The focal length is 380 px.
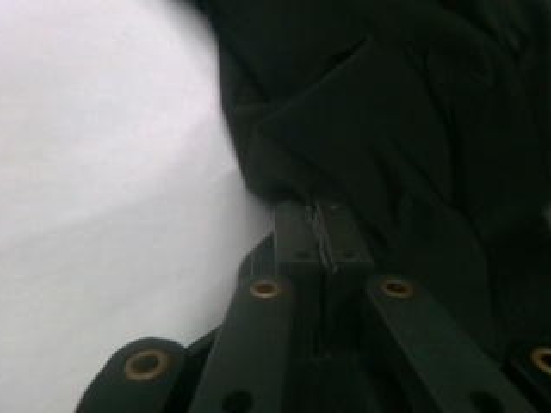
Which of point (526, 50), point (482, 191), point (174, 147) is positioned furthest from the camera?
point (526, 50)

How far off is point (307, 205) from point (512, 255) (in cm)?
13.0

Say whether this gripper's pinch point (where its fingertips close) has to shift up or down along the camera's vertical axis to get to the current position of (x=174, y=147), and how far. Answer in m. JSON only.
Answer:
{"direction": "up", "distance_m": 0.029}

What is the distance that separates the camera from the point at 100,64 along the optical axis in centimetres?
13.5

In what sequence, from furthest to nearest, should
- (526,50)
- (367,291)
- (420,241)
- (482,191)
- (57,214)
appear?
(526,50) → (482,191) → (420,241) → (57,214) → (367,291)

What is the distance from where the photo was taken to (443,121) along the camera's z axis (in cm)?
19.5

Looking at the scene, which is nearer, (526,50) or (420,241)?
(420,241)

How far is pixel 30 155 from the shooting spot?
116 millimetres

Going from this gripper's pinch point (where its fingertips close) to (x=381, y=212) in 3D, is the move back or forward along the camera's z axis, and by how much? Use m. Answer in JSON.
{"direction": "forward", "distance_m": 0.041}

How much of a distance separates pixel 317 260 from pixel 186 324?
5.8cm

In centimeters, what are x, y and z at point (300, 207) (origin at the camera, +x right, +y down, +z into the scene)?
(0.7, 0.0, 11.0)

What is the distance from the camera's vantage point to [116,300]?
113 mm

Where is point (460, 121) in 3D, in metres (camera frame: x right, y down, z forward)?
(0.098, -0.045, 0.198)

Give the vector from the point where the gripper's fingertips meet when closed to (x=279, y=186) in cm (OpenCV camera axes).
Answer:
(-0.7, -1.4, 1.1)

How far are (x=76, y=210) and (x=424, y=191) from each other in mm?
142

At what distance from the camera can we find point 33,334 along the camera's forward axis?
0.10 m

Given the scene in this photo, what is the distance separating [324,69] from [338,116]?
2.1 centimetres

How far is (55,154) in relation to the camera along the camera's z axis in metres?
0.12

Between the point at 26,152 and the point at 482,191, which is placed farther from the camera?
the point at 482,191

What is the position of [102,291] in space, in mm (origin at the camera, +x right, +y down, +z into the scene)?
(-52, 26, 112)

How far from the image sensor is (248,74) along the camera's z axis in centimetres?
15.4

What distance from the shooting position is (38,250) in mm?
108

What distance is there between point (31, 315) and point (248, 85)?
0.11 m

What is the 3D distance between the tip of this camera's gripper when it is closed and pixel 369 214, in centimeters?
4.6

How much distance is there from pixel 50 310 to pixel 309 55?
132mm

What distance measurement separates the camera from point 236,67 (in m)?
0.15

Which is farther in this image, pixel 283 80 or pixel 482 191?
pixel 482 191
